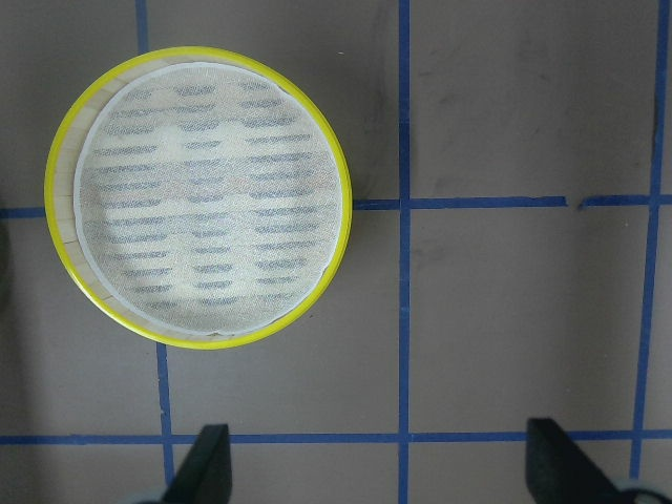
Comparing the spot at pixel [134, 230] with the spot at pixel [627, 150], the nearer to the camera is the spot at pixel [134, 230].
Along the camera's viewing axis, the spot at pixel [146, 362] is 49.3 centimeters out.
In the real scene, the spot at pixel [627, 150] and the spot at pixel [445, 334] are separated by 24.5 centimeters, point to point.
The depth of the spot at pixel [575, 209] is 46.5 centimeters.
